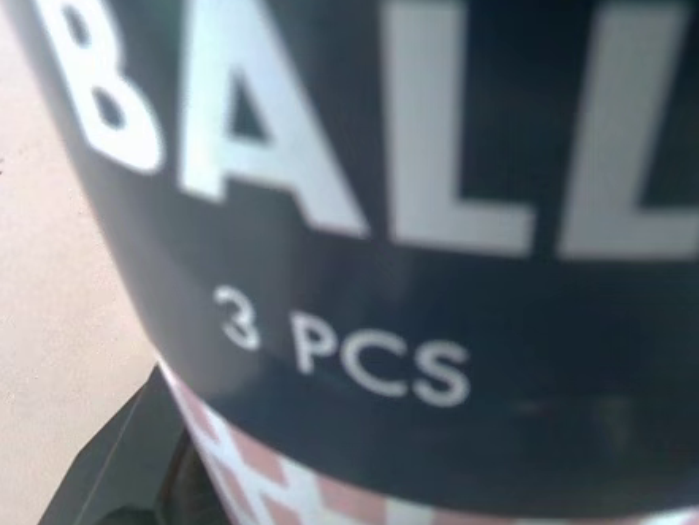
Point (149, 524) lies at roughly 63 millimeters from the camera.
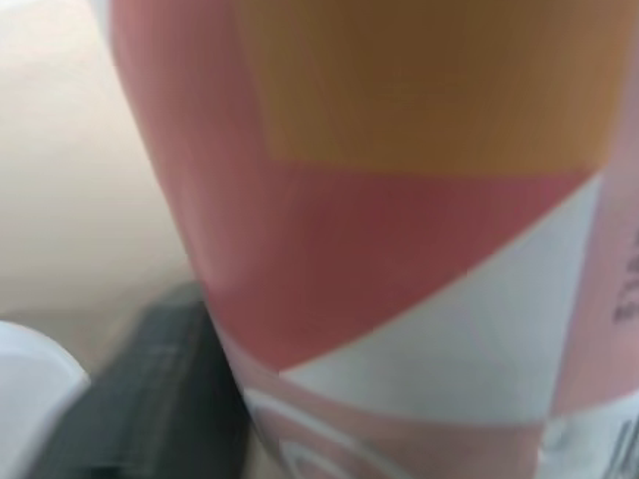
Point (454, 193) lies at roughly 41 millimeters from the camera.
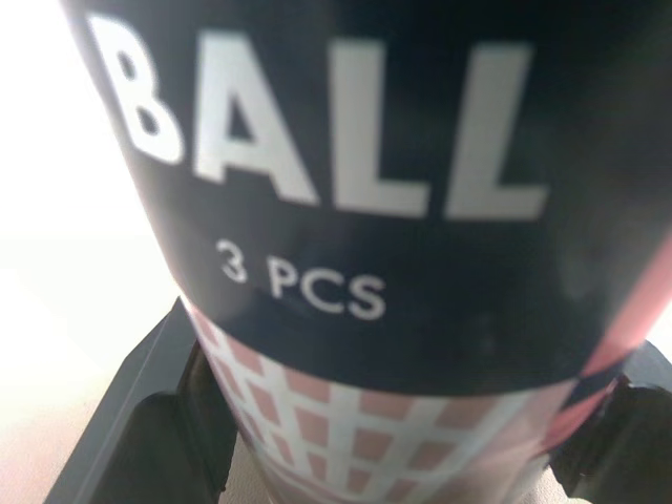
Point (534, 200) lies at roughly 34 millimeters from the camera.
